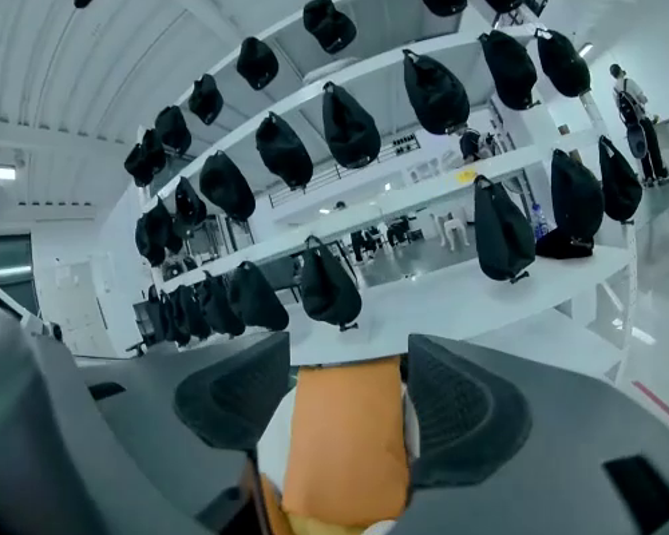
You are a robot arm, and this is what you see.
### Could you tell me how far apart the spot at (x=527, y=222) and the spot at (x=476, y=244) really are?
A) 11.4 in
B) 2.5 in
C) 5.4 in
C

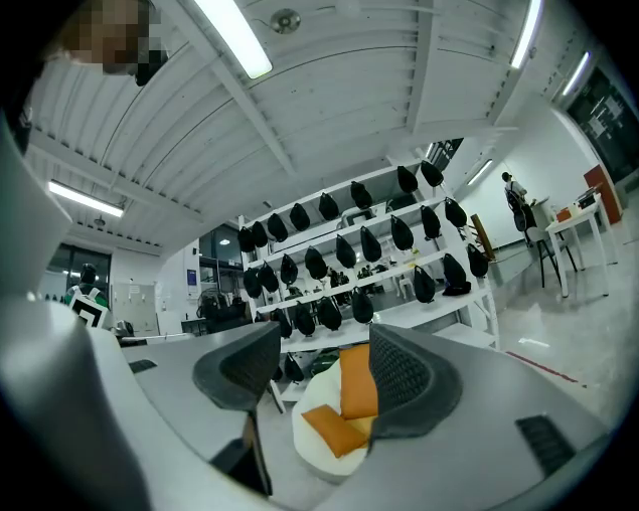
### Could you tell me how far apart the spot at (x=242, y=218) and the spot at (x=309, y=126) really are?
A) 30.9 in
B) 198.0 in
C) 106.6 in
D) 57.4 in
D

